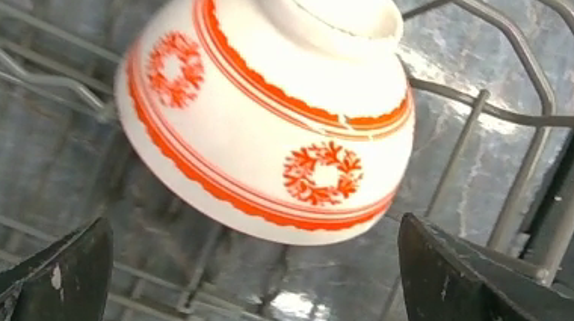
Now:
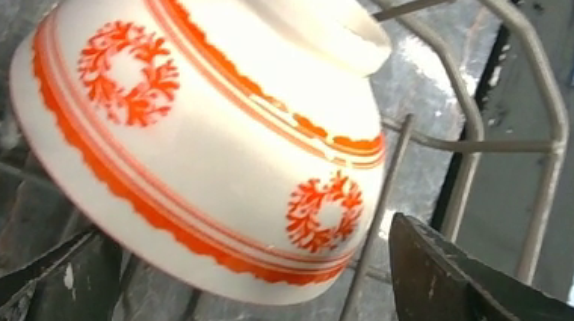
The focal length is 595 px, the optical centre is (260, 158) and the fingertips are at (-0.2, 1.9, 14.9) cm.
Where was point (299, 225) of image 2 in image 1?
[296, 182]
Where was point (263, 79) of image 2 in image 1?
[265, 71]
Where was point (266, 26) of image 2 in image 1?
[274, 30]
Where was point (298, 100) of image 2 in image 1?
[293, 87]
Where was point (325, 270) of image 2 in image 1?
[333, 220]
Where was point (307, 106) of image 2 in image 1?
[302, 91]
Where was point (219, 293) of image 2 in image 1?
[240, 229]
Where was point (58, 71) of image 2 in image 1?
[136, 68]
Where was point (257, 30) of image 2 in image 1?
[266, 34]
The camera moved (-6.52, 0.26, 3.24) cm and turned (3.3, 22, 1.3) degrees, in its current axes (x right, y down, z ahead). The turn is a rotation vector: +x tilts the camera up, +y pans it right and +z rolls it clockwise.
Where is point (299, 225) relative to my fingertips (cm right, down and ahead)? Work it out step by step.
In image 1: (296, 182)
Lens distortion: small
Corrected for the turn = (296, 182) rotated by (-3.3, -22, -1.3) degrees = (61, 221)
Disparity in x = 61 - 299 = -238 px
Pixels from centre = 61 - 260 = -199 px
Depth = (focal length * move right - pixels from centre * move ahead) / disparity = (595 * (-6.52) - (-199) * 3.24) / (-238) = (-3879.4 - (-644.76)) / (-238) = -3234.64 / (-238) = 13.6 cm
Right of the camera = (x - centre x) * depth / focal length = (299 - 260) * 13.6 / 595 = 0.9 cm
Down from the camera = (y - centre y) * depth / focal length = (225 - 158) * 13.6 / 595 = 1.5 cm
Offset = (right, down, depth) - fingertips = (0.9, 1.5, 13.6) - (-0.2, 1.9, 14.9) = (1.1, -0.4, -1.3) cm
Between the fingers? maybe
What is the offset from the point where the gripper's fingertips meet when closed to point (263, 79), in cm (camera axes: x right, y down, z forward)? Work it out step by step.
In image 1: (265, 71)
Lens distortion: small
Corrected for the turn = (265, 71) rotated by (-3.3, -22, -1.3) degrees = (24, 104)
Disparity in x = 24 - 263 = -239 px
Pixels from centre = 24 - 260 = -236 px
Depth = (focal length * move right - pixels from centre * move ahead) / disparity = (595 * (-6.52) - (-236) * 3.24) / (-239) = (-3879.4 - (-764.64)) / (-239) = -3114.76 / (-239) = 13.0 cm
Right of the camera = (x - centre x) * depth / focal length = (263 - 260) * 13.0 / 595 = 0.1 cm
Down from the camera = (y - centre y) * depth / focal length = (79 - 158) * 13.0 / 595 = -1.7 cm
Offset = (right, down, depth) - fingertips = (0.1, -1.7, 13.0) - (-0.2, 1.9, 14.9) = (0.3, -3.6, -1.9) cm
Between the fingers? no
